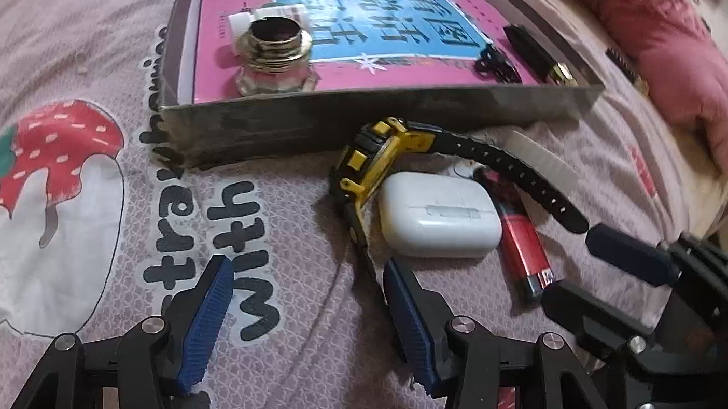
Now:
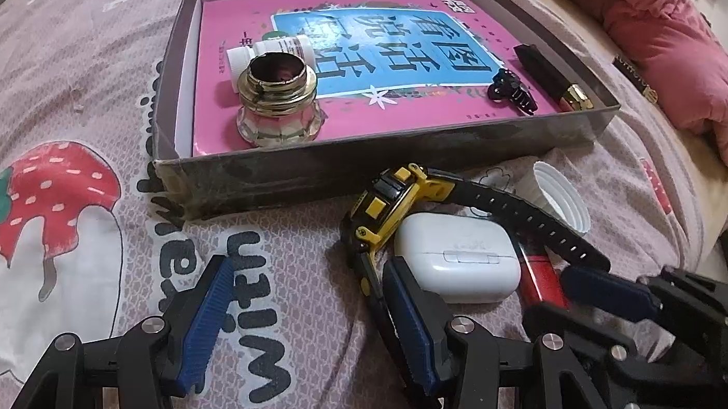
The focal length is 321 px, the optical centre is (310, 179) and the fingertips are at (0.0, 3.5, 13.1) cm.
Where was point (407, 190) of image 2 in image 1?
[387, 143]
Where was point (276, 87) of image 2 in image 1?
[274, 46]
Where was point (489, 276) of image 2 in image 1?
[471, 231]
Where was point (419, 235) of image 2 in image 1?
[402, 190]
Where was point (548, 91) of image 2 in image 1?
[535, 69]
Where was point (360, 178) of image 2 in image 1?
[347, 132]
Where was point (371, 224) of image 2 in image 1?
[354, 176]
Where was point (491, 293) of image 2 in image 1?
[472, 247]
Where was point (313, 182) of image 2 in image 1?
[305, 133]
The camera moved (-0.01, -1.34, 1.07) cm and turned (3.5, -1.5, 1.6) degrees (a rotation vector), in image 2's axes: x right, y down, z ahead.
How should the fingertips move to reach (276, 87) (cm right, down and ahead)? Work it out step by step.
In image 1: (274, 46)
Lens distortion: too large to triangulate
Depth ≈ 13.3 cm
Right of the camera = (x - centre x) * depth / focal length = (276 - 310) * 13.3 / 321 = -1.4 cm
Down from the camera = (y - centre y) * depth / focal length = (87 - 179) * 13.3 / 321 = -3.8 cm
From the fingertips = (right, down, depth) - fingertips = (-1.4, -3.8, 13.3) - (0.0, 3.5, 13.1) = (-1.4, -7.3, 0.2) cm
Would closing now pinch that exact spot? no
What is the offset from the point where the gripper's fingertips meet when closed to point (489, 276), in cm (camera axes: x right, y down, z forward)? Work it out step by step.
In image 1: (471, 231)
Lens distortion: too large to triangulate
Depth ≈ 11.3 cm
Right of the camera ≈ 7.4 cm
Down from the camera ≈ 4.0 cm
From the fingertips = (right, down, depth) - fingertips = (7.4, 4.0, 11.3) - (0.0, 3.5, 13.1) = (7.4, 0.5, -1.8) cm
Would closing now pinch that exact spot? no
